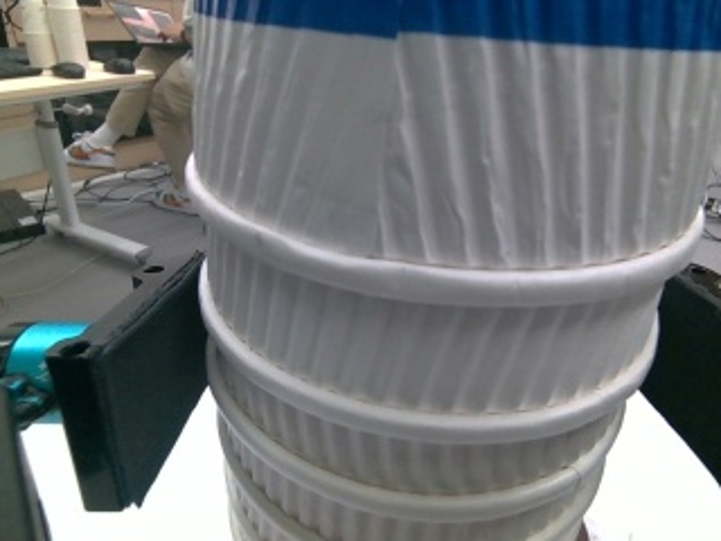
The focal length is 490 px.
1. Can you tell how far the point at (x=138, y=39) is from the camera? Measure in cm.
161.4
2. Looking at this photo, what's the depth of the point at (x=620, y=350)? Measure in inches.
2.0
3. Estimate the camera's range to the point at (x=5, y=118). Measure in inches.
63.1
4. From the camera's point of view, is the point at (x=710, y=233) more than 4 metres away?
No.
